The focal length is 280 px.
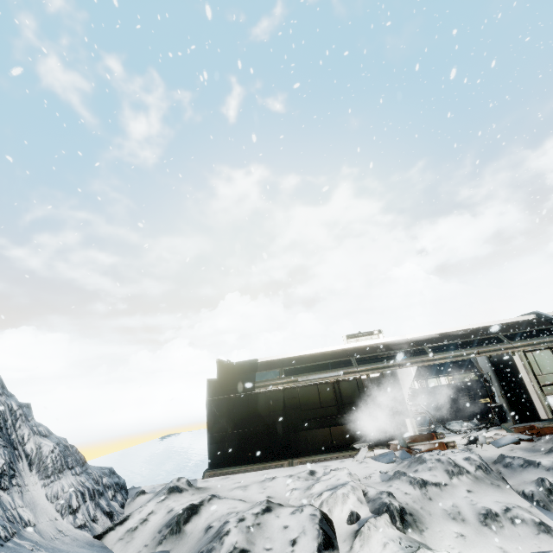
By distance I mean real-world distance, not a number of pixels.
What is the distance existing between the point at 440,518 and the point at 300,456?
5842mm

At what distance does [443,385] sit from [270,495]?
1629 centimetres

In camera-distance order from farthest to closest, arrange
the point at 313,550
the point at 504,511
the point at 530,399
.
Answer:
the point at 530,399
the point at 504,511
the point at 313,550

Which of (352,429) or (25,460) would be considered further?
(352,429)

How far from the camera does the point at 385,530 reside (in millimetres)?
6023

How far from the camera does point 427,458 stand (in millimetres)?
8203

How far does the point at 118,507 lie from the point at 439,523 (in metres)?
9.17

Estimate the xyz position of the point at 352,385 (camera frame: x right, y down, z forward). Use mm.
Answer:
(3425, 4895, 12383)

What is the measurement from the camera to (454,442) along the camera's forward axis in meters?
9.82

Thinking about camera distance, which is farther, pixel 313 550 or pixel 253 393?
pixel 253 393

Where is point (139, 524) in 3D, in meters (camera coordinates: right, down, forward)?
(-3.80, 6.89, 7.66)

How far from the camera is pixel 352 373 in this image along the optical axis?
12914mm

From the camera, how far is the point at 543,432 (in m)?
9.70

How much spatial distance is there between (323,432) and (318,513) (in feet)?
18.0

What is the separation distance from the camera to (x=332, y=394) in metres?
12.3

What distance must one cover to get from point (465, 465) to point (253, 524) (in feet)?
20.0

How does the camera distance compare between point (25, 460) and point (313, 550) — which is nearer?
point (313, 550)

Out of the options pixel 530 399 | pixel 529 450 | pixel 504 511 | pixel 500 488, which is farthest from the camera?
pixel 530 399

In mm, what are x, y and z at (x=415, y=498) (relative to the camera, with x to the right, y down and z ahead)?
(3503, 5620, 6984)

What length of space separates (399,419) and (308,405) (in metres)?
3.82

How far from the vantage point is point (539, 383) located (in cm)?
1167

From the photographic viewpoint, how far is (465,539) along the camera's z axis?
5.92m

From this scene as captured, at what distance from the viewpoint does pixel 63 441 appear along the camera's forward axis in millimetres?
9414
